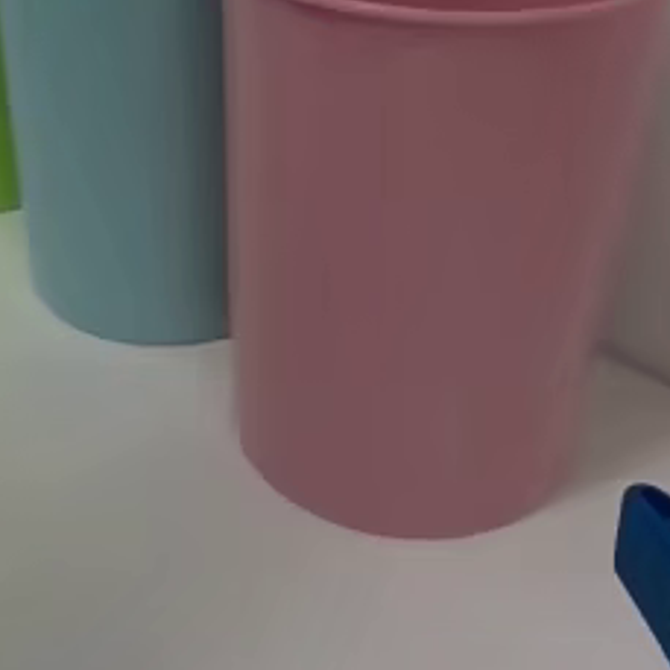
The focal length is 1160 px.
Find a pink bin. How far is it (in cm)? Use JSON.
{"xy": [434, 150], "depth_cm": 36.6}
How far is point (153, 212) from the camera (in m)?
0.53
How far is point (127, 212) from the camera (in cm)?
52.7
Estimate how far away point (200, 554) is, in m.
0.45
